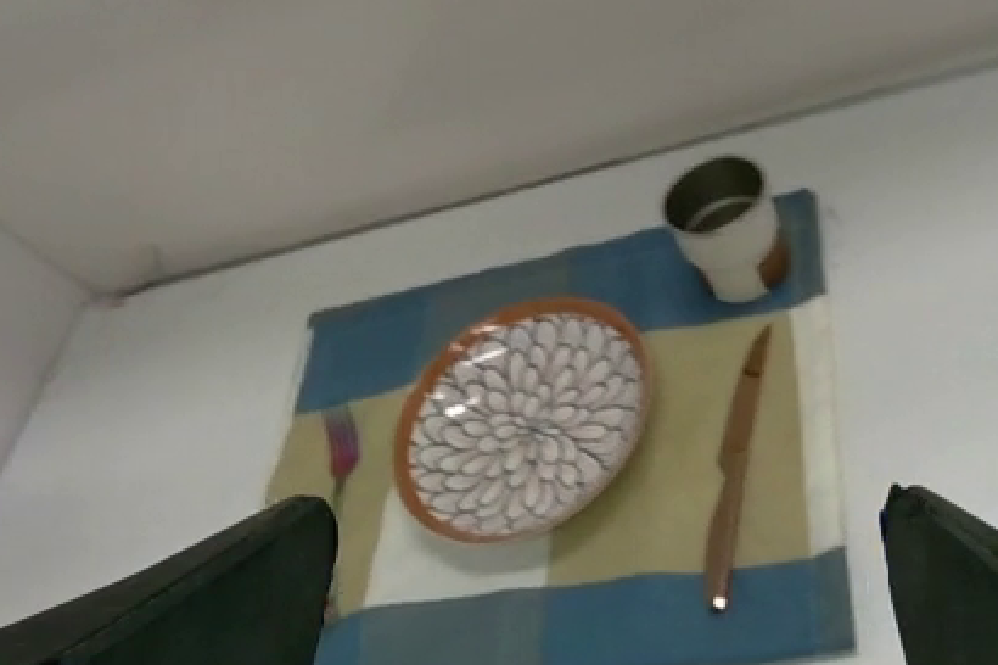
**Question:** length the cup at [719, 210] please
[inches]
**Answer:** Around 4.1 in long.

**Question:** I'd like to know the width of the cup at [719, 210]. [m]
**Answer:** That'd be about 0.071 m.

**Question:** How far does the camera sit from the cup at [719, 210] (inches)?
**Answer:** Around 27.5 in.

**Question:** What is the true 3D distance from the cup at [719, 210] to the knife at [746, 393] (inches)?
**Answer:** approx 5.5 in

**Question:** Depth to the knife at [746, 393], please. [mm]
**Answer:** Somewhere near 658 mm.

